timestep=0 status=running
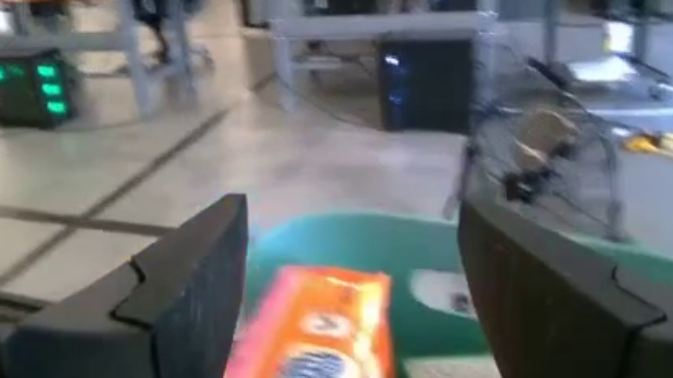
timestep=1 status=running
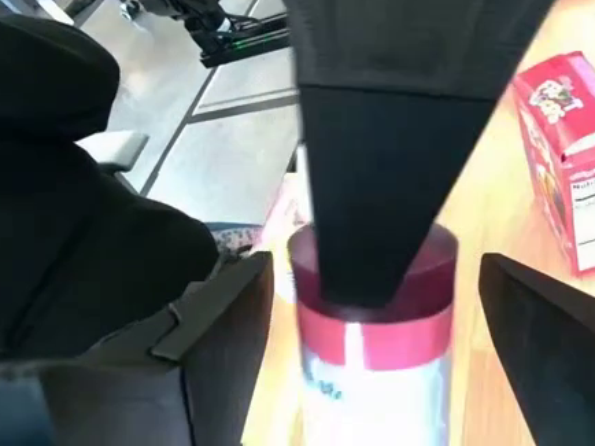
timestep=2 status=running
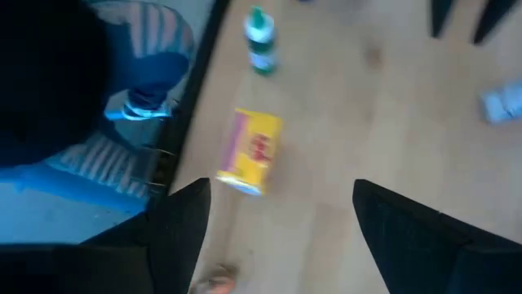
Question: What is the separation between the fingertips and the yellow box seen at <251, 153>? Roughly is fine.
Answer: 0.12 m

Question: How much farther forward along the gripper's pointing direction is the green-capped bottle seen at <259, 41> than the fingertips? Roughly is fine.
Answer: 0.22 m

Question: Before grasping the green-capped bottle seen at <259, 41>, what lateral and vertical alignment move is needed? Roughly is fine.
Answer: left 0.01 m, up 0.06 m

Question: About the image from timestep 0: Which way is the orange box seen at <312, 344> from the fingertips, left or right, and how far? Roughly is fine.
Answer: left 0.01 m

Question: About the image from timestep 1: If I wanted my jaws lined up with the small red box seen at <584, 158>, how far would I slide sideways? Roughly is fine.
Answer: right 0.10 m

